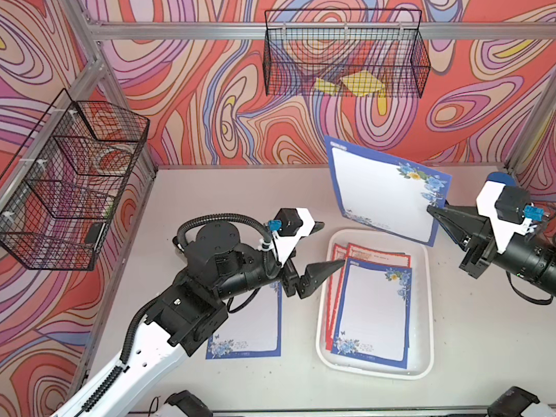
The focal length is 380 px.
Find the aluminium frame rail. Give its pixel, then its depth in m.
(97, 30), 0.890 m
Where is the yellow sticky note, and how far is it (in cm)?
(361, 82), 92.6 cm
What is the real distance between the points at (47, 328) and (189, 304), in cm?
50.1
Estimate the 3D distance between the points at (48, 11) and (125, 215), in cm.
53.6
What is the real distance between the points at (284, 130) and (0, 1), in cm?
68.8
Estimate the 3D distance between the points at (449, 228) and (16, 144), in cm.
76.5
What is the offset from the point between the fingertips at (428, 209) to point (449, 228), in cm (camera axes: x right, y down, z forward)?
2.8, 2.7, -0.6
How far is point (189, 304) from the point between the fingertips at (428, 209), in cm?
35.2
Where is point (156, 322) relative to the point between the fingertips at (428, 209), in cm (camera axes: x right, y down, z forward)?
-36.3, 14.5, -4.6
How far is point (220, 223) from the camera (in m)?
0.514
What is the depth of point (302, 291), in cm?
56.2
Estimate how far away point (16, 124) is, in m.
0.710
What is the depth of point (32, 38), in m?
0.753
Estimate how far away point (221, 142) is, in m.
1.197
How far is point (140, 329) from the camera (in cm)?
48.0
